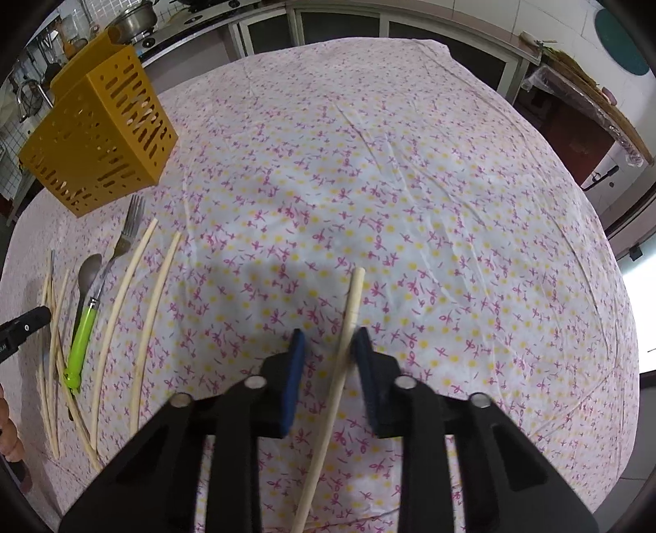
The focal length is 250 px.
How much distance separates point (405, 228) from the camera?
0.471 ft

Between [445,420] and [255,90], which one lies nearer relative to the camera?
[445,420]

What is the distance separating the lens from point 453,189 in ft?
0.501

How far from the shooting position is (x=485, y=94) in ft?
0.663

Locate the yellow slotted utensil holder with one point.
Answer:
(99, 135)

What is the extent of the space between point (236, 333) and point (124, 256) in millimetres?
127

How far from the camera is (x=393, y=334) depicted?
123 millimetres

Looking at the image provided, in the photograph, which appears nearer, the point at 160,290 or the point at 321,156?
the point at 160,290

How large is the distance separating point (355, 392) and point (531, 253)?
0.473 feet

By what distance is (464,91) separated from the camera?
206 millimetres

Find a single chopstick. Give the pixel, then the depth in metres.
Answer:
[354,295], 0.129 metres

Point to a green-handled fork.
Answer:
(84,332)

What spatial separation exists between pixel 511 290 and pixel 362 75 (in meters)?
0.261

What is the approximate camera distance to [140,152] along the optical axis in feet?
0.504

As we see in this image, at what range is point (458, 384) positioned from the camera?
4.30 inches

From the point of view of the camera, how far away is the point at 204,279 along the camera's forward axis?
0.143 metres

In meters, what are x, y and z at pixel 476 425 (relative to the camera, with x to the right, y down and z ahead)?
(0.043, 0.046, 0.054)

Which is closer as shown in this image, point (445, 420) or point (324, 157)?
point (445, 420)

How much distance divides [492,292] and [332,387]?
10.5cm

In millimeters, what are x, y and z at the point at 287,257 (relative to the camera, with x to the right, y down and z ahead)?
(-24, -7, 143)
